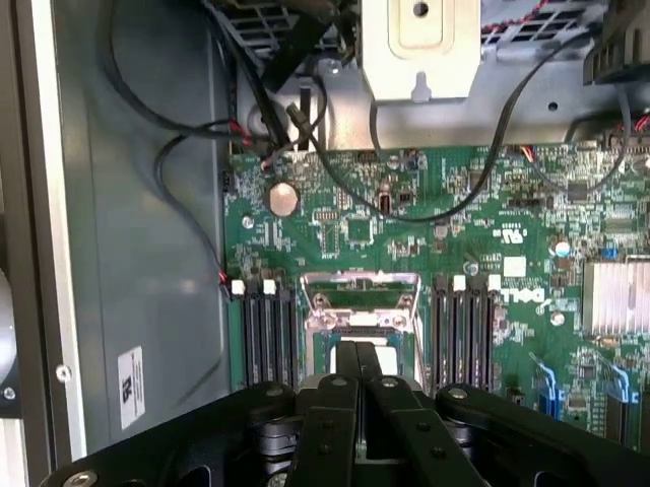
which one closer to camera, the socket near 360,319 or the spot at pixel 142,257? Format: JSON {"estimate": "spot at pixel 142,257"}
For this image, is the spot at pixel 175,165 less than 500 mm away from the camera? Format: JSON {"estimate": true}
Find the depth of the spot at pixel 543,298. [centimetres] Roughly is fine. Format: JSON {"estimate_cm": 25}
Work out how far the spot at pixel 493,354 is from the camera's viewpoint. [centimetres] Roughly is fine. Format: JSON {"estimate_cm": 26}
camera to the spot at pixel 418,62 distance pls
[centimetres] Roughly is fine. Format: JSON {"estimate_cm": 17}
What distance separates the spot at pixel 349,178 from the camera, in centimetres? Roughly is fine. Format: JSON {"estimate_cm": 26}
